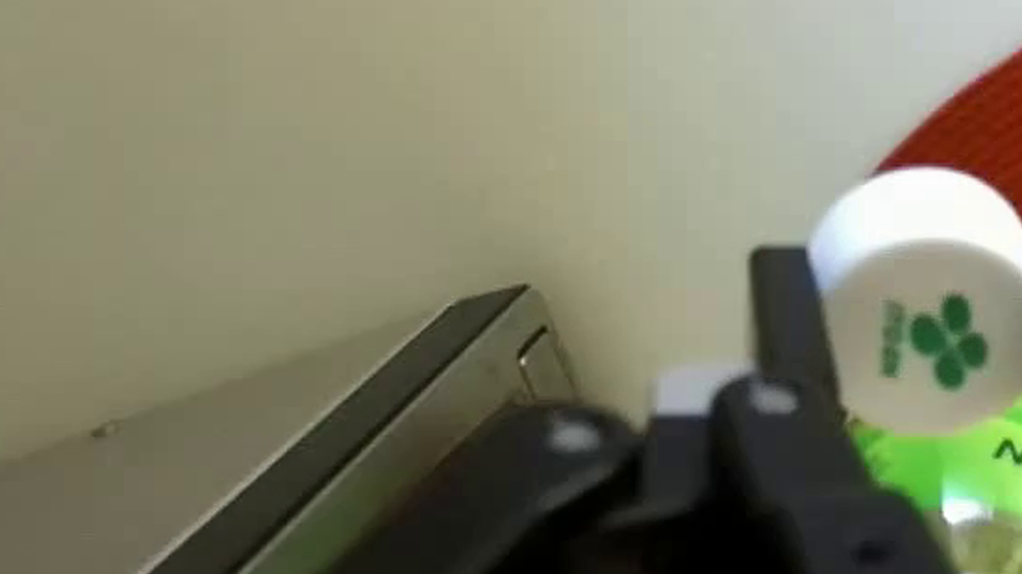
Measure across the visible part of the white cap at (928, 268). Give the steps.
Real span ~ 3.3 cm
Edge pixels: (908, 169), (962, 432)
Span in the image = sqrt((962 - 908)**2 + (432 - 169)**2) = 268 px
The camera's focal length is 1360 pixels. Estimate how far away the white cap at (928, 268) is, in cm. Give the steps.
Depth = focal length * real span / span in the image = 1360 * 3.3 / 268 = 16.7 cm
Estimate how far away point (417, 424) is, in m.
0.335
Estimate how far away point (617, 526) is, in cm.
11.6
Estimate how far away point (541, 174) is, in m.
0.440
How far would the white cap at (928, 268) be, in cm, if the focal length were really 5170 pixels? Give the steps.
Depth = focal length * real span / span in the image = 5170 * 3.3 / 268 = 63.7 cm
